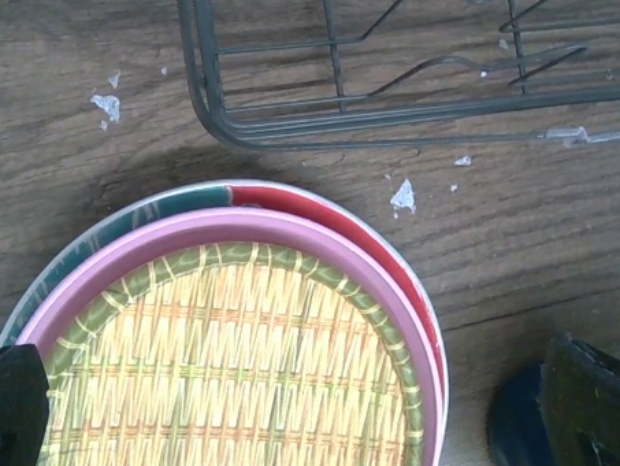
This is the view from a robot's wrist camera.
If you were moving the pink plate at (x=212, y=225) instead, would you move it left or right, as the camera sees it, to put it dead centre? Right.
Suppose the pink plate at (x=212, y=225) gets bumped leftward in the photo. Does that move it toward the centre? No.
